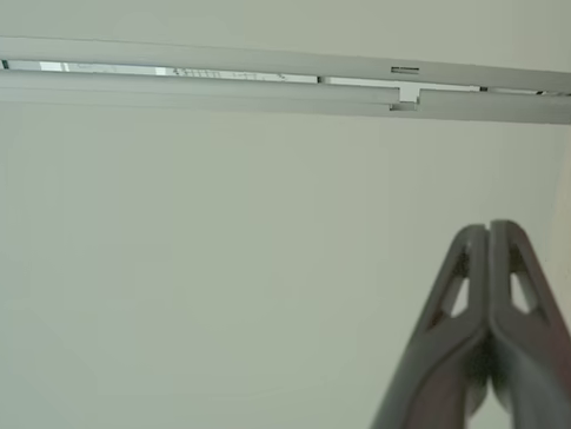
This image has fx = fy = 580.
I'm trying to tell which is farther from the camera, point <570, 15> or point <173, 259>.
point <173, 259>
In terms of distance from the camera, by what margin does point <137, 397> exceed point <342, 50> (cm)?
41.1
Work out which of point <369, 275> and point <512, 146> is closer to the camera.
point <512, 146>
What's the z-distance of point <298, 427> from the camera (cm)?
114.2
